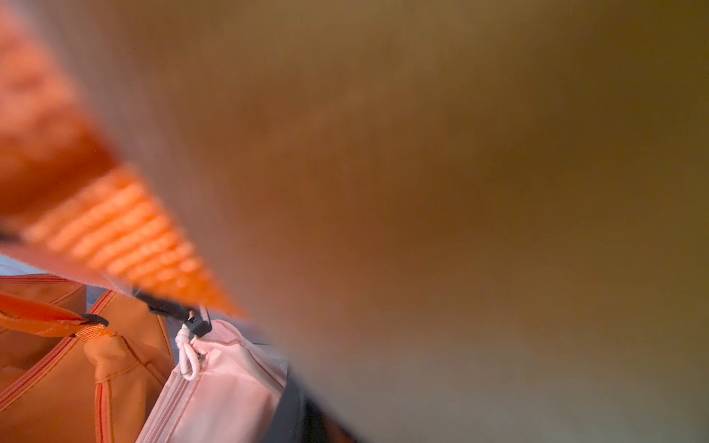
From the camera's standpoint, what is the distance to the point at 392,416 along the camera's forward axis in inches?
2.53

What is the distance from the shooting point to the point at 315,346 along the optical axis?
0.066 metres

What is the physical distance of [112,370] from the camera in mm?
289

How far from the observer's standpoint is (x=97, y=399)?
0.271 meters

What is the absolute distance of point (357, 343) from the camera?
0.065m

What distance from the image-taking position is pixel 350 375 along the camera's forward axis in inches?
2.58

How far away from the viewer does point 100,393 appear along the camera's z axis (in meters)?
0.276
